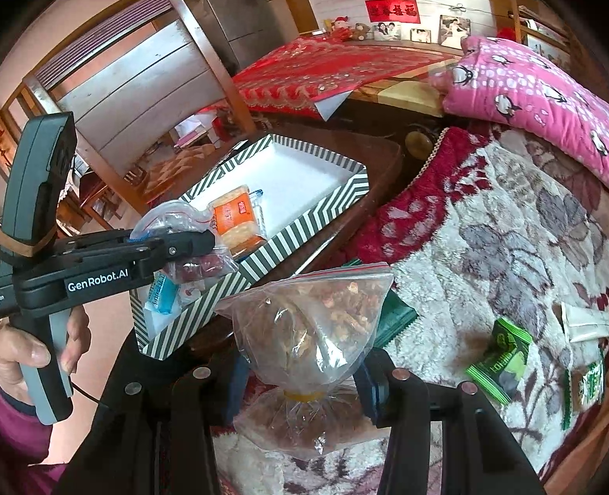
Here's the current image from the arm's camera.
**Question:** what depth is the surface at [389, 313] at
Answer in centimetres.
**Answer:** 19.5 centimetres

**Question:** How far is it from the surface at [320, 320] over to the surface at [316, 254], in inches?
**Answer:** 6.6 inches

